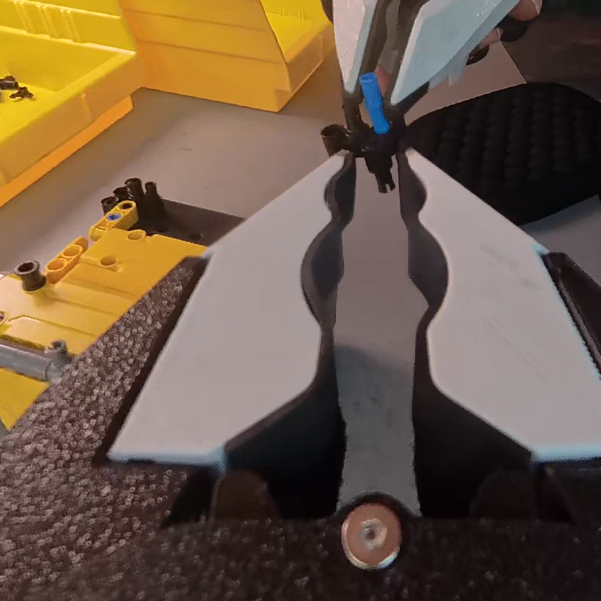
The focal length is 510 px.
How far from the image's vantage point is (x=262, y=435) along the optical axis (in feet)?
0.234

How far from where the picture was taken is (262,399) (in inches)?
2.96

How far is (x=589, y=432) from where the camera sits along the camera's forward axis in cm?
6.5

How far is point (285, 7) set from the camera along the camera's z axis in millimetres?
531

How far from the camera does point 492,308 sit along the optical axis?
0.269 ft

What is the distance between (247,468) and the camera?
0.071 m

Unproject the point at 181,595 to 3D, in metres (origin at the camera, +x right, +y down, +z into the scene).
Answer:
(-0.010, 0.026, 0.056)

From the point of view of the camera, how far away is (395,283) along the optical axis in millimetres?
298

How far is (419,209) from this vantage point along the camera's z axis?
112mm

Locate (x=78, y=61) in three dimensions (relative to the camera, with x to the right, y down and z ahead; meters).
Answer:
(-0.176, -0.199, 0.429)

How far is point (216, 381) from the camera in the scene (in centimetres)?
7.9

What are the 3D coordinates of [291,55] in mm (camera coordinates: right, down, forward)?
(-5, -191, 378)
